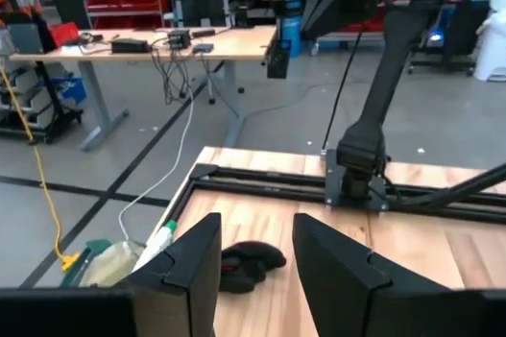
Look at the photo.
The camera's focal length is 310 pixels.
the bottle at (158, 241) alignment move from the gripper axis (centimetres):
left: 10.4, down: 16.1
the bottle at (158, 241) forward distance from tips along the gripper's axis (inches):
9.9
